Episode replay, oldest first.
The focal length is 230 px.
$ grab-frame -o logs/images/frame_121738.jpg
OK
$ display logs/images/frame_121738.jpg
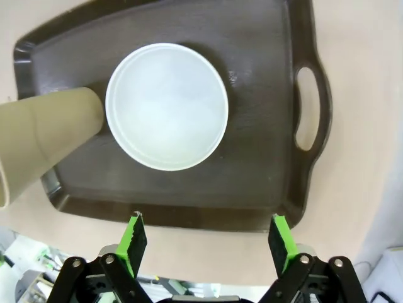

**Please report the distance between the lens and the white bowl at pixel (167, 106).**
24.0cm.

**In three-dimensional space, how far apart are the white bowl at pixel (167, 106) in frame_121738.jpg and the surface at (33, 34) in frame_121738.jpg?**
22.2cm.

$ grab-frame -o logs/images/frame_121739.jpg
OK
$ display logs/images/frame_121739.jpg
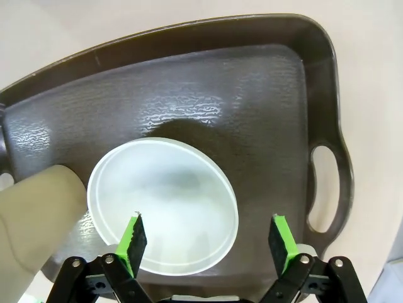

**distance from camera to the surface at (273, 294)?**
7.3cm.

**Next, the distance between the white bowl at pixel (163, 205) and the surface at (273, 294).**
14.7cm.

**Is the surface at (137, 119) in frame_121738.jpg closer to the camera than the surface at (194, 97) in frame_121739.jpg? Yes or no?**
No.

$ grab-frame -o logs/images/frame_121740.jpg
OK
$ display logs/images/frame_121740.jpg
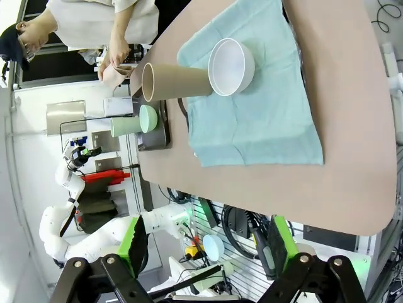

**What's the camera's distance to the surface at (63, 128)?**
381.2cm.

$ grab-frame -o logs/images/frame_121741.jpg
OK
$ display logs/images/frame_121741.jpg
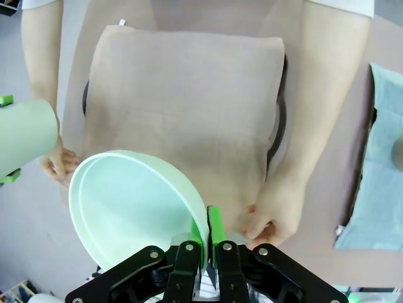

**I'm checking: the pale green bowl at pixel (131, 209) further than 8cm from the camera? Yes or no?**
Yes.

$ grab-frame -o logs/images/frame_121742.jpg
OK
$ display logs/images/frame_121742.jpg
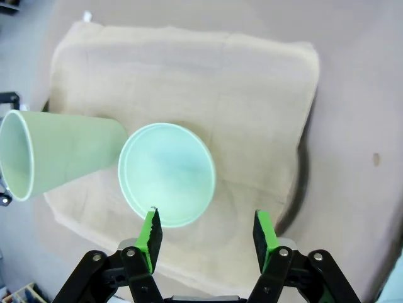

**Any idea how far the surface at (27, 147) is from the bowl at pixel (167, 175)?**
17.8cm.

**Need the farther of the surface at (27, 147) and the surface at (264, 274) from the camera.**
The surface at (27, 147).

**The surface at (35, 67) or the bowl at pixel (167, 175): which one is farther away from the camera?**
The surface at (35, 67).

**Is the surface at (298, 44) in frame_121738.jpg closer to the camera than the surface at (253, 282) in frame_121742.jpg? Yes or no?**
Yes.

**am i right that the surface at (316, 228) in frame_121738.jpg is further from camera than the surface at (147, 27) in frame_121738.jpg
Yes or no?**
Yes.

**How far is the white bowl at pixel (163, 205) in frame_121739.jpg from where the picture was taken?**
20.6cm.

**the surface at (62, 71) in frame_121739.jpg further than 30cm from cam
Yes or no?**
No.

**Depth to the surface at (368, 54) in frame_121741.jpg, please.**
33.3cm.

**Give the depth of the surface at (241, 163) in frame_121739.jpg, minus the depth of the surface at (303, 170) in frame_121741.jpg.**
-5.5cm.

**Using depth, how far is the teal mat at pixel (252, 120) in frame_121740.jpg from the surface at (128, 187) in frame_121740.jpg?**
439.7cm.

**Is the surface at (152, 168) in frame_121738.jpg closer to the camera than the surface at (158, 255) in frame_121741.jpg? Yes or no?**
No.

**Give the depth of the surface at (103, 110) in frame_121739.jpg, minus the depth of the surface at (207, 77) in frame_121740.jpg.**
-32.7cm.

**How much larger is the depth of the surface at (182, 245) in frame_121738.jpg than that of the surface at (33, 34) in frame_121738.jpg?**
12.3cm.

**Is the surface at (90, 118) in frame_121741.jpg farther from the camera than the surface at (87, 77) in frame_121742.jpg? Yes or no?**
Yes.

